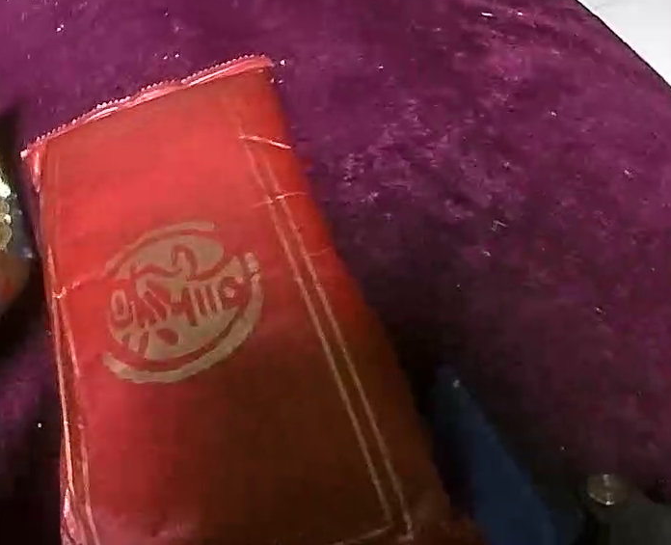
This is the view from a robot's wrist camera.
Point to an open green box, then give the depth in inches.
I can't see the open green box here.
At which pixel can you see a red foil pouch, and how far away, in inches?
<215, 351>, 4.4 inches
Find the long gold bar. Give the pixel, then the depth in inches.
This image doesn't seem to have a long gold bar in it.
